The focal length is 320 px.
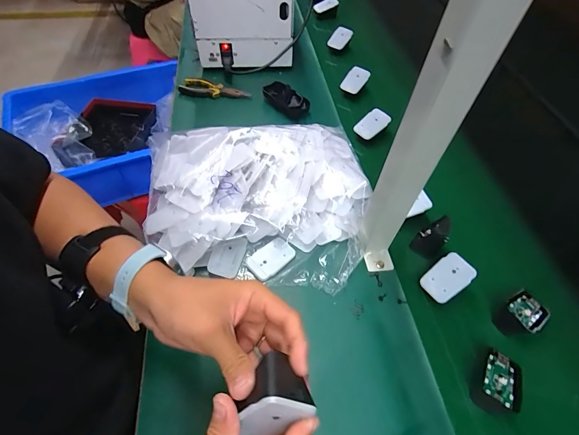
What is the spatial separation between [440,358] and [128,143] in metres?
0.901

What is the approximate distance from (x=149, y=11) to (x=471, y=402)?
1.546 metres

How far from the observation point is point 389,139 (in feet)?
2.317

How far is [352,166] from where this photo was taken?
20.00 inches

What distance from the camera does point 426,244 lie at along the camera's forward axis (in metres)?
0.486

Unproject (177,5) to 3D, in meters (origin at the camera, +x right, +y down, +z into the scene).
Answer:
(-0.419, -0.796, 1.203)

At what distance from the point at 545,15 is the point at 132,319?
1552mm

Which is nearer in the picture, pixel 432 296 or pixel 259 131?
pixel 432 296

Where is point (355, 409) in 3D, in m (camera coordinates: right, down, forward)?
(0.077, 0.222, 0.372)

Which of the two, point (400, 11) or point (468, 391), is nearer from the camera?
point (468, 391)

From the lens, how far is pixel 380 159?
0.630 m

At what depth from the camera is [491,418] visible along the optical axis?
0.382m

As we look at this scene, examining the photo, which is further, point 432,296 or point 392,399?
point 432,296

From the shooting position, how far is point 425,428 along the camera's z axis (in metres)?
0.353

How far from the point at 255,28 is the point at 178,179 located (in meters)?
0.419

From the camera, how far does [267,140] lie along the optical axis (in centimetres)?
51.2

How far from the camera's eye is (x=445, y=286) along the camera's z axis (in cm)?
44.1

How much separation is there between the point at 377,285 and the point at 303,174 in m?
0.198

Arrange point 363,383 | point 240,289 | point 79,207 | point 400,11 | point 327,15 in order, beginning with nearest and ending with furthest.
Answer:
point 240,289, point 79,207, point 363,383, point 327,15, point 400,11

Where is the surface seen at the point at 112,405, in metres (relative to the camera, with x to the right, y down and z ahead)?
(-0.188, 0.200, 0.342)

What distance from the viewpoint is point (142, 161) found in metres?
0.810

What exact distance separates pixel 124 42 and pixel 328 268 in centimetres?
268.8

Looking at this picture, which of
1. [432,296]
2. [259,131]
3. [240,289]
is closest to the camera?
[240,289]
